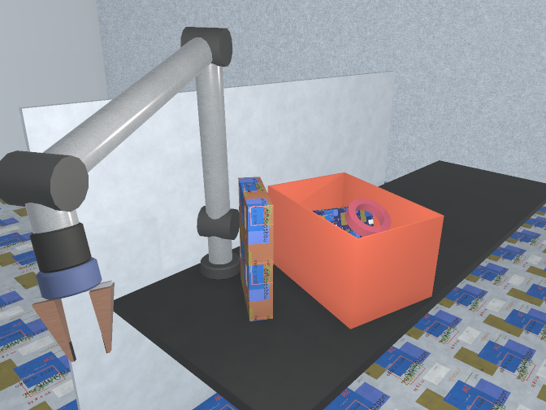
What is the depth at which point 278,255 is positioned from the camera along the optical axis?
1.254 meters

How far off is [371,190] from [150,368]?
1.043m

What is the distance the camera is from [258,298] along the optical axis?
1020 mm

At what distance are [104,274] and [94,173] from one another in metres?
0.321

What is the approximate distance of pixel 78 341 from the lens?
144.6 centimetres

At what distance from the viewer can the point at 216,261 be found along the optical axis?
120.9cm

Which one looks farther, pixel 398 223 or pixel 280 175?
pixel 280 175

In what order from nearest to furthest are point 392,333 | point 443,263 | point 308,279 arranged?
point 392,333, point 308,279, point 443,263

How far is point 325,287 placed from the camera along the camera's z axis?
1.069 metres

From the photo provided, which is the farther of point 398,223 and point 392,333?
point 398,223

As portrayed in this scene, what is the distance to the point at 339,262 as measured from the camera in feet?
3.279

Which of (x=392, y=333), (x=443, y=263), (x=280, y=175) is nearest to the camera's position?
(x=392, y=333)

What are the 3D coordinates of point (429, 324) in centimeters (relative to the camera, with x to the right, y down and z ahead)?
(84.1, 64.0, 241.1)

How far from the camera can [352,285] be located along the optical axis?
971 mm

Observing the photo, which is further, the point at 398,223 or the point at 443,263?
the point at 443,263

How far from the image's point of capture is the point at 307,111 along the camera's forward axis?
193.4 cm

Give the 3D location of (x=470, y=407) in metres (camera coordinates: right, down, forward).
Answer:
(0.833, 0.851, 1.876)

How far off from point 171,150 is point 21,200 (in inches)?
33.67

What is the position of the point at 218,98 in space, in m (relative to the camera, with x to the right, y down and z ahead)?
(-0.121, -0.241, 1.046)

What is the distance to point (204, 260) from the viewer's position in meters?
1.232

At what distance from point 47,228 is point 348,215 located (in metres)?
0.657

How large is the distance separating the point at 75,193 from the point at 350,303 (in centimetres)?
59.2

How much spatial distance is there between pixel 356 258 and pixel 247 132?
905 mm
